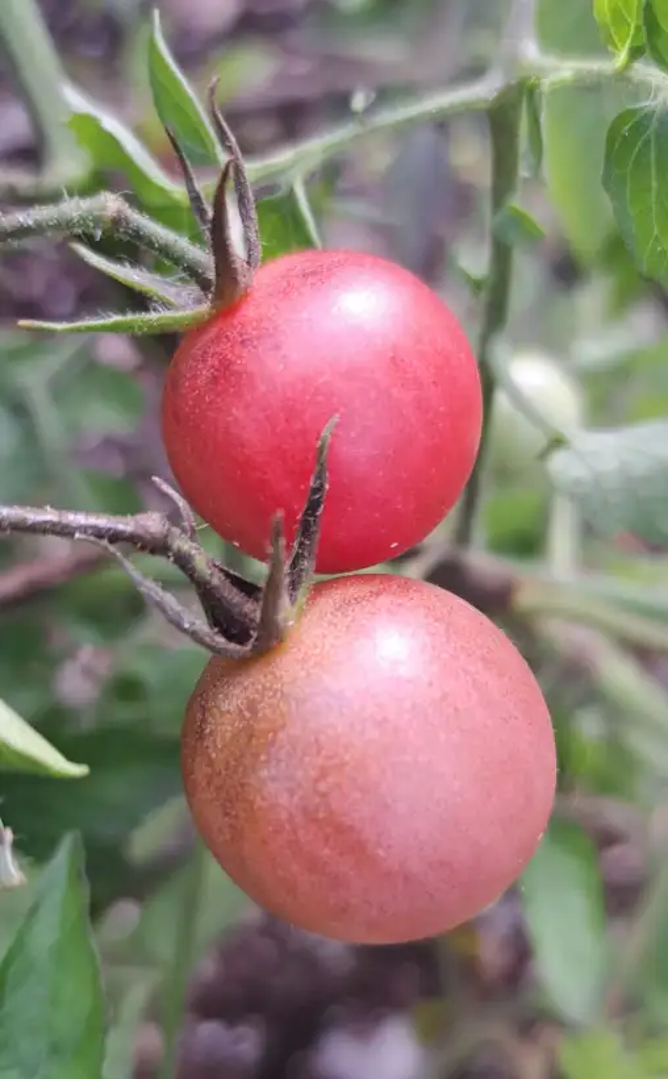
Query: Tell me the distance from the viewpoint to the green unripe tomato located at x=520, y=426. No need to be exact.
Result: 0.26 metres
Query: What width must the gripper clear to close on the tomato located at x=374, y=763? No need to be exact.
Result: 0.03 metres
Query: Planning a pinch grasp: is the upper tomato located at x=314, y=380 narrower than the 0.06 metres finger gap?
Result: yes
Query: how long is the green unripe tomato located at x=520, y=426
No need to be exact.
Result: 0.02 metres
